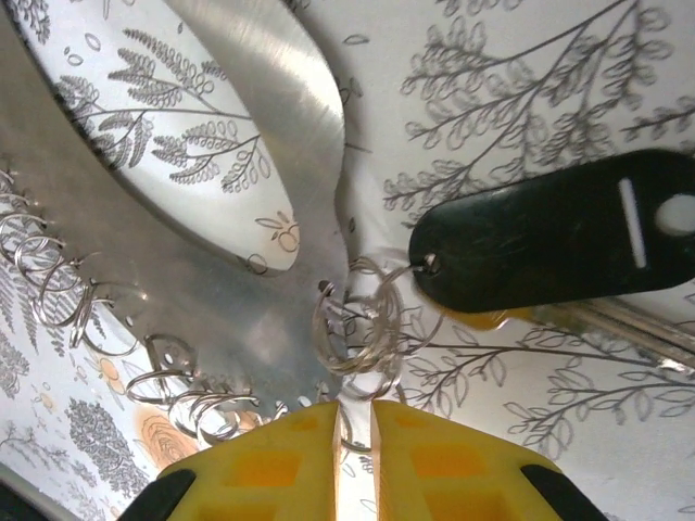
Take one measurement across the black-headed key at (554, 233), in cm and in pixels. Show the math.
Real span ≈ 2.2 cm
Endpoints: (547, 173), (563, 300)
Span in the image = √((563 - 547)² + (300 - 173)²) = 128 px
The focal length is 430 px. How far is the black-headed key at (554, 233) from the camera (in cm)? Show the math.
Depth = focal length · real span / span in the image = 430 · 2.2 / 128 = 7.4 cm
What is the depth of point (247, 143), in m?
0.10
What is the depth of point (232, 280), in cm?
11.5
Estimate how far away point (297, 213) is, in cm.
9.7
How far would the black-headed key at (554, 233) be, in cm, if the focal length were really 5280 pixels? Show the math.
Depth = focal length · real span / span in the image = 5280 · 2.2 / 128 = 90.8 cm
